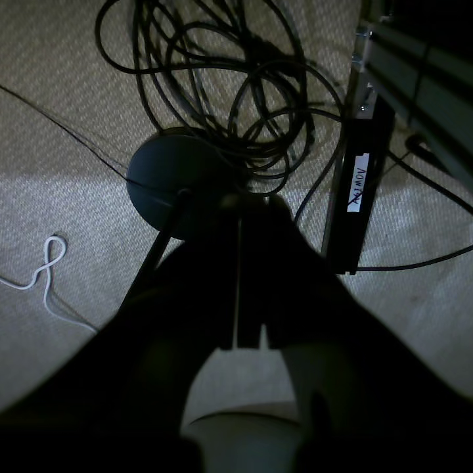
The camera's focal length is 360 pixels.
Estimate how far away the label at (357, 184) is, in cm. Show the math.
Real span ≈ 11.8 cm
Endpoints: (352, 212), (363, 153)
Apparent span = √((363 − 352)² + (212 − 153)²) = 60 px
Depth = focal length × real span / apparent span = 360 × 11.8 / 60 = 70.8 cm
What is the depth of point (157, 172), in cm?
72.5
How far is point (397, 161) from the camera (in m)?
0.705
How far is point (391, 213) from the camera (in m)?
0.771
